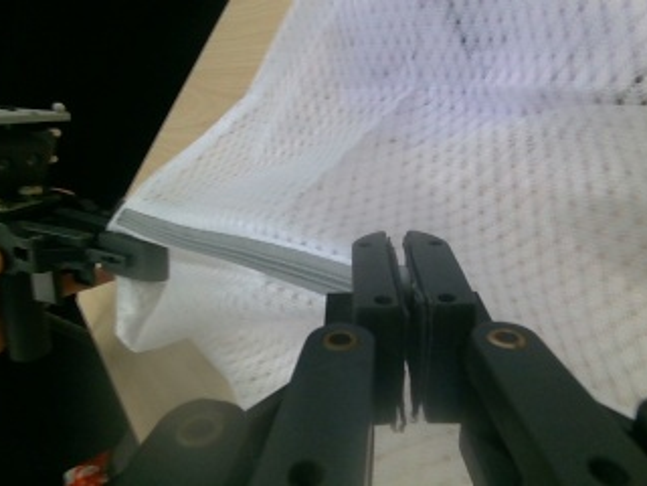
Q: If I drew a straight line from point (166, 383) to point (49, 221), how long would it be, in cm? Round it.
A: 14 cm
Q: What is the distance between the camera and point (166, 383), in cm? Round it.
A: 32 cm
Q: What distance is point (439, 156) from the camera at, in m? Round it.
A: 0.19 m
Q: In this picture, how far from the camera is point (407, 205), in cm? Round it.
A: 19 cm
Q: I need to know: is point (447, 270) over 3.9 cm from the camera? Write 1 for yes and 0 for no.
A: 1
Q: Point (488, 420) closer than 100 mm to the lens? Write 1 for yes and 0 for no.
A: 1
